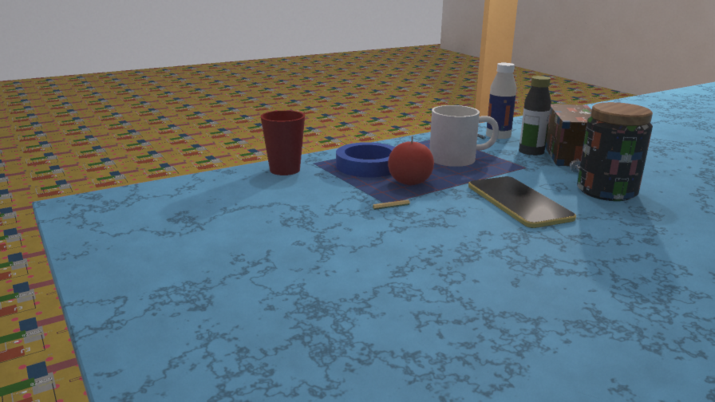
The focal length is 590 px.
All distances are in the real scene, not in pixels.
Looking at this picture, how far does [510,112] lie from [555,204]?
0.336 m

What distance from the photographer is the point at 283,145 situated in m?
0.884

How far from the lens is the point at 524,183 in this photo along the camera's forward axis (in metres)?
0.886

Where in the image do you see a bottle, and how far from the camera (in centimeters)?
(535, 117), 98.7 centimeters

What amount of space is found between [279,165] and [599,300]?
1.635 feet

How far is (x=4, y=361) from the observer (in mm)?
1425

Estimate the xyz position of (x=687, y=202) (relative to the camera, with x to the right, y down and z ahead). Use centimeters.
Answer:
(45.9, 0.2, 82.7)

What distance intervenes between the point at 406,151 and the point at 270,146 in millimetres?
205

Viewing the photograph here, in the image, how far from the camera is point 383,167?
0.901 m

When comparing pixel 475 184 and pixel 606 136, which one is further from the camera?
pixel 475 184

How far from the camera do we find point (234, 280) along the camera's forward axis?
2.025ft

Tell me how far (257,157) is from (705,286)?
7.917 feet

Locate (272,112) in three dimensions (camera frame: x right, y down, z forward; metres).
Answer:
(-0.131, -0.138, 0.918)

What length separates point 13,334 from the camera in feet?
5.006

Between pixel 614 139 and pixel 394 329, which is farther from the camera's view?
pixel 614 139

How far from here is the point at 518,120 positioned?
122.1cm

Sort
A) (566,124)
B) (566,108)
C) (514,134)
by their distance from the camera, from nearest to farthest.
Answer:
(566,124)
(566,108)
(514,134)

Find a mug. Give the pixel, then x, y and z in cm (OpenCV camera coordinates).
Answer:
(457, 135), at (15.7, -10.3, 93.3)

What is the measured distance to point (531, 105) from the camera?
984mm

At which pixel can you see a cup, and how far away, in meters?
(283,140), 0.880 meters
